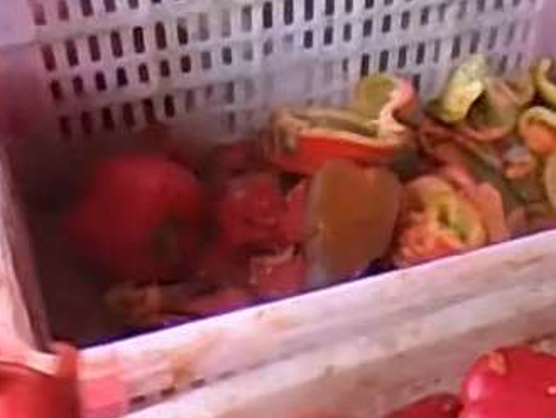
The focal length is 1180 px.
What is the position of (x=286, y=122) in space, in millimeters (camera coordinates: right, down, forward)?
(7, -68, 938)

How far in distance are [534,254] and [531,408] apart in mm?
88

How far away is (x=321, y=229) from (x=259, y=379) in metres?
0.32

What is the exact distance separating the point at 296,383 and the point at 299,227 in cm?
30.9

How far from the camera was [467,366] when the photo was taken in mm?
598

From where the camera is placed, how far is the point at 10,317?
584mm

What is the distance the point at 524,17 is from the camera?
97.5cm

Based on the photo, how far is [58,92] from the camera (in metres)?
0.89

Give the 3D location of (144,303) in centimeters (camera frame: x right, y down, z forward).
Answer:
(-9.7, 7.0, 87.9)

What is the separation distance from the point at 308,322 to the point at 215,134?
1.364 feet

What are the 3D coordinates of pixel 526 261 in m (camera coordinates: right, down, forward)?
(0.129, 0.027, 0.604)

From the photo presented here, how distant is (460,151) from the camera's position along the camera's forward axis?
0.98 meters

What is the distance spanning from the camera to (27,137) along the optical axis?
35.60 inches

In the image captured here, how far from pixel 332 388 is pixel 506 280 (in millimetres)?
107

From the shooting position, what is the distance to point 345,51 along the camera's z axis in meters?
0.95

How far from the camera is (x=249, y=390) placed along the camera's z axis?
0.57 meters

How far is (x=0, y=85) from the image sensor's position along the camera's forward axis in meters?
0.87

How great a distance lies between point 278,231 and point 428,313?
295 millimetres
